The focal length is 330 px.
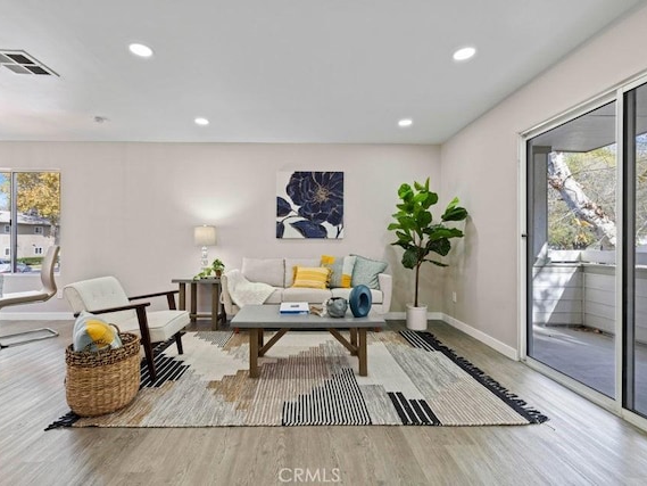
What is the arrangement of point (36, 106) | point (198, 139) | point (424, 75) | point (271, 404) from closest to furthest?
point (271, 404)
point (424, 75)
point (36, 106)
point (198, 139)

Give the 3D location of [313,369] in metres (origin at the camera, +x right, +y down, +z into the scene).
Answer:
(-0.09, 1.10, 2.87)

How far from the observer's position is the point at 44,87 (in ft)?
9.93

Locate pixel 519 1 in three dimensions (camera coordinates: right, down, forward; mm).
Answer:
(1175, -1452, 2038)

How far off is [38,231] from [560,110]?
645 centimetres

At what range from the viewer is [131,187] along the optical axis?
474cm

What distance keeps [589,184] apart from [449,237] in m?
1.52

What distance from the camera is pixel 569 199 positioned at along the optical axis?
9.60 ft

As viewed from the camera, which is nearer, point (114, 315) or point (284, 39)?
point (284, 39)

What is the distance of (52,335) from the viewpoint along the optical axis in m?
3.82

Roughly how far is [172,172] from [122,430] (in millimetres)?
3734

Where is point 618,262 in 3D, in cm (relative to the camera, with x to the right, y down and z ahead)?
(191, 13, 222)

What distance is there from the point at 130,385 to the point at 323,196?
341 centimetres

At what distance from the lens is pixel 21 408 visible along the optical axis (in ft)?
7.09

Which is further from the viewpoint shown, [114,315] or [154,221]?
[154,221]

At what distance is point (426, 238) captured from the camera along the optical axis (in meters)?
4.88

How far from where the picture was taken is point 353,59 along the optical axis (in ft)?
8.71

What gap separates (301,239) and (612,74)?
3.60 metres

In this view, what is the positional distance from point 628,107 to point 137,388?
3.77m

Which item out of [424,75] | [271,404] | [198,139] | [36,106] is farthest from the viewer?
[198,139]

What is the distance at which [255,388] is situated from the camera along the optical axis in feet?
8.12

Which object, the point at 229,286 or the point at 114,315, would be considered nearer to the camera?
the point at 114,315

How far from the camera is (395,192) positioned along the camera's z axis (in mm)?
4941
